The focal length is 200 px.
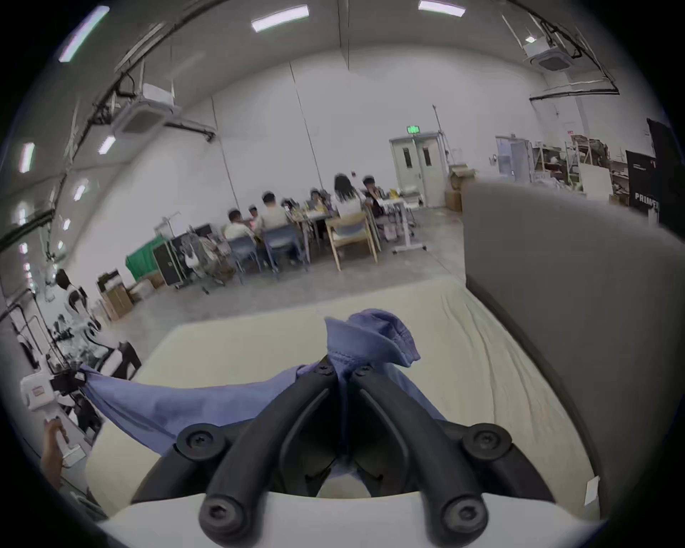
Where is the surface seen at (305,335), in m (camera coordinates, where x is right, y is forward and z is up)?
(-0.165, 0.866, -0.272)

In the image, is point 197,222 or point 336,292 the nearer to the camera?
point 336,292

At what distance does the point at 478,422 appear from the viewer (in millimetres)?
343

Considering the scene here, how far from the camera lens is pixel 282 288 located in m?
2.676

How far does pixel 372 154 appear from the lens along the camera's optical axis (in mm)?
4782

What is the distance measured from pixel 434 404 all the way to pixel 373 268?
7.115 feet

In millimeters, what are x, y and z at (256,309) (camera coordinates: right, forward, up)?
(-1035, 2284, -419)

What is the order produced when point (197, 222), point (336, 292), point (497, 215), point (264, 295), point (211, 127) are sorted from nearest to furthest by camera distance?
point (497, 215) < point (336, 292) < point (264, 295) < point (211, 127) < point (197, 222)

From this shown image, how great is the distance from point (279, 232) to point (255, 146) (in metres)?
3.860

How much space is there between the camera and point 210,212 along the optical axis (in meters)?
5.364

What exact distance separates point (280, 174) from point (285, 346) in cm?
536.0

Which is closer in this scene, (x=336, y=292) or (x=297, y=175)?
(x=336, y=292)

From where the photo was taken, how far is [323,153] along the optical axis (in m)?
4.768

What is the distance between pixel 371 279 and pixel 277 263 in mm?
1625

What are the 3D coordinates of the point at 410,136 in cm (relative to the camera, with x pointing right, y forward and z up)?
(185.5, 452.8, 375.7)

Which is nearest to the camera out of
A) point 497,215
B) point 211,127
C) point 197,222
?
point 497,215

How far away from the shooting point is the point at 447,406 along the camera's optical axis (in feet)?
1.375

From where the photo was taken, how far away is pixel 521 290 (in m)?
0.485

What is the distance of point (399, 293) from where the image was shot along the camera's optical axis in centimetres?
99.5

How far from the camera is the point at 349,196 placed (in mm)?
2451

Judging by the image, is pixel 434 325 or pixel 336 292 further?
pixel 336 292

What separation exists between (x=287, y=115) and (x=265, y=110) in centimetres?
69.4

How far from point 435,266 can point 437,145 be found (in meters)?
4.673
